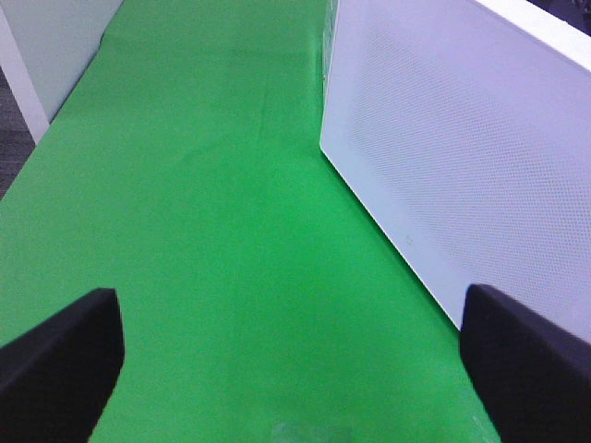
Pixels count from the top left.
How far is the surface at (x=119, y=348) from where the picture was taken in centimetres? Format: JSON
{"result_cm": 11.8}
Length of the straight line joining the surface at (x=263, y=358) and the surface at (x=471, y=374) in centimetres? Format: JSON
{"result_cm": 26.5}
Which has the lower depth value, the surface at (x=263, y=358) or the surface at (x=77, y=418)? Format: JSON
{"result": "surface at (x=77, y=418)"}
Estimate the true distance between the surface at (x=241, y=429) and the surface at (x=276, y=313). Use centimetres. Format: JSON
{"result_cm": 9.4}
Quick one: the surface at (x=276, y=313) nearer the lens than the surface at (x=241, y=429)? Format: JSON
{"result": false}
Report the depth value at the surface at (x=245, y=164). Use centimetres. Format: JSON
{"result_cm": 51.0}
